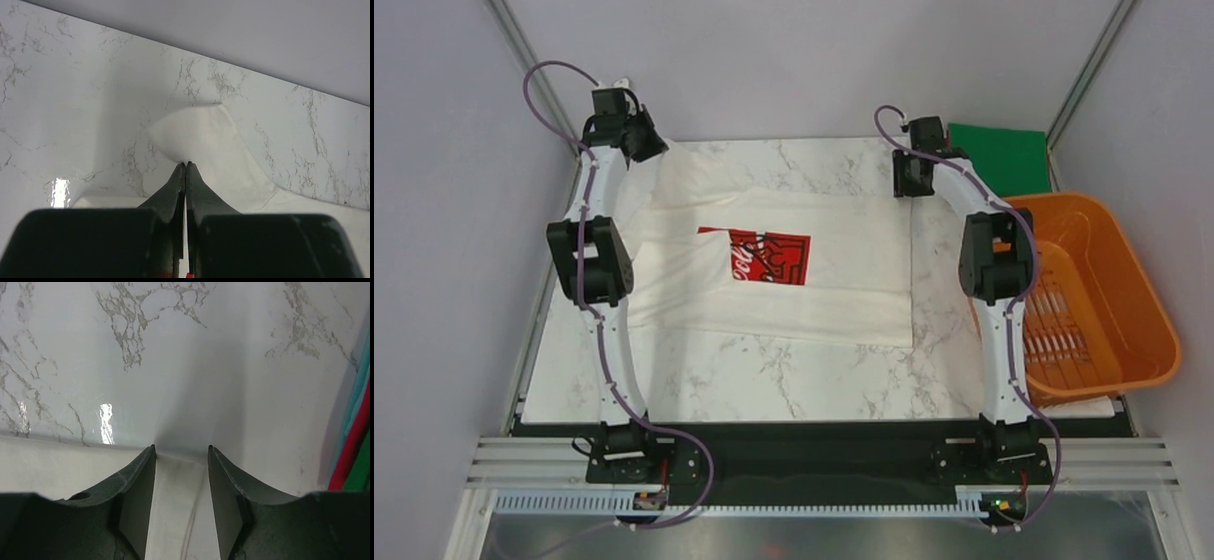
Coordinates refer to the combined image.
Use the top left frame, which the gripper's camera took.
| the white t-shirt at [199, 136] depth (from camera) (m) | 0.279 |
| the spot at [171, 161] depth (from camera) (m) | 0.266 |
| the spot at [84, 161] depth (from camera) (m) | 0.229 |
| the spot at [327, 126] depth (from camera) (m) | 0.367 |
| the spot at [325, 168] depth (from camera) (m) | 0.365 |
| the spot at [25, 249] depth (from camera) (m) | 0.030 |
